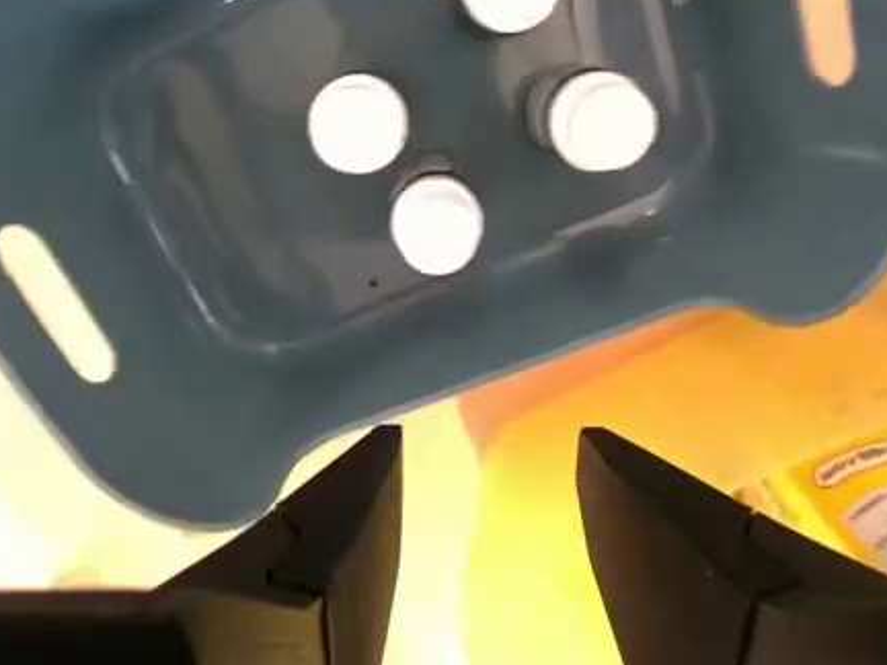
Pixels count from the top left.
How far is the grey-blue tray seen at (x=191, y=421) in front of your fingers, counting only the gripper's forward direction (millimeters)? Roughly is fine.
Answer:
Roughly 36 millimeters ahead of the tips.
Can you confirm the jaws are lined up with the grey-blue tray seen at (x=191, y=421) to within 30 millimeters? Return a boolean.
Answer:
false
